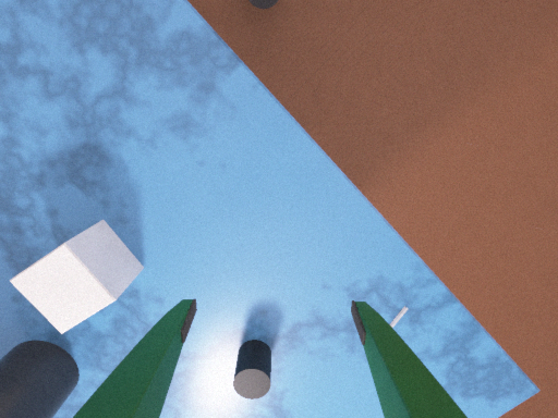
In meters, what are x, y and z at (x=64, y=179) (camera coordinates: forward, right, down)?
(0.259, -0.172, -0.024)

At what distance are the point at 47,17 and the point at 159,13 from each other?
79 mm

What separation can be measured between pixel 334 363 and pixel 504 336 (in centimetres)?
106.8

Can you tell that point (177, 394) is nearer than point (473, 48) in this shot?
Yes

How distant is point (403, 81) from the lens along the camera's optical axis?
33.36 inches

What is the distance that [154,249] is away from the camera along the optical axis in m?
0.277

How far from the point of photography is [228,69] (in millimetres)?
237

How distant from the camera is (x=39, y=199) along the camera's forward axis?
26.4 centimetres

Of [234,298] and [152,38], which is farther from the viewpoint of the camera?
[234,298]

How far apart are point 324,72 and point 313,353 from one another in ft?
2.400

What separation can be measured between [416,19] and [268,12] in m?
0.370

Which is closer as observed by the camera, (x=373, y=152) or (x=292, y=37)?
(x=292, y=37)

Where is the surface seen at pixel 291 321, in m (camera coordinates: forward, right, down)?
(0.297, 0.012, 0.104)

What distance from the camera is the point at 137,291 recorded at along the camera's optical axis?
0.288 m

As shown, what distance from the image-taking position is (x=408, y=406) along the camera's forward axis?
0.349 ft

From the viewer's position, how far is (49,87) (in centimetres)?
24.0

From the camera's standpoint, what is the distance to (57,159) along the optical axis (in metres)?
0.255
